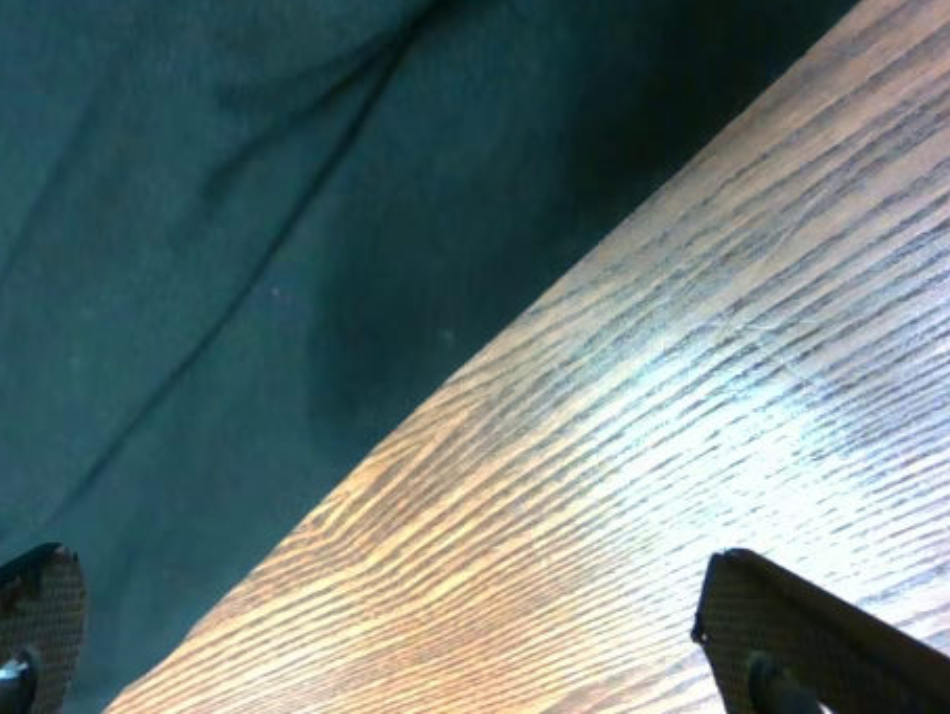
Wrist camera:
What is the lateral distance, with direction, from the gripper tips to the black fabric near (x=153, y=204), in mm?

60 millimeters left.

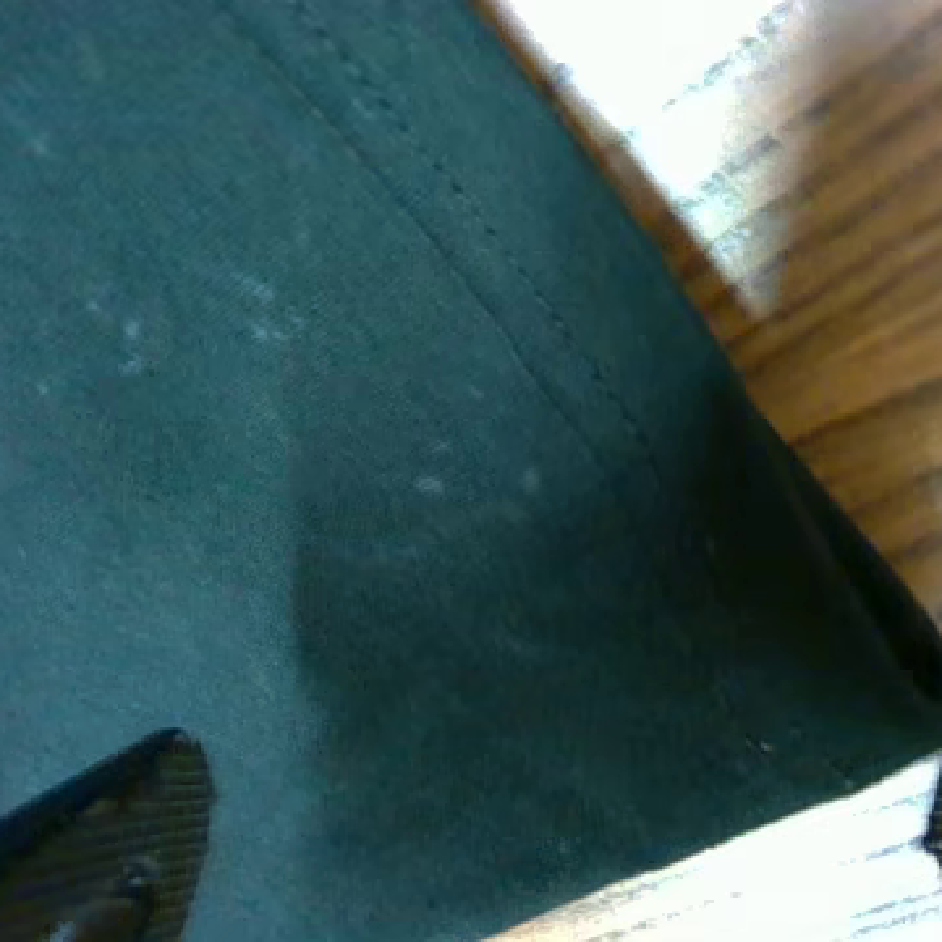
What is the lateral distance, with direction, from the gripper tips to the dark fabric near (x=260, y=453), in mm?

37 millimeters left.

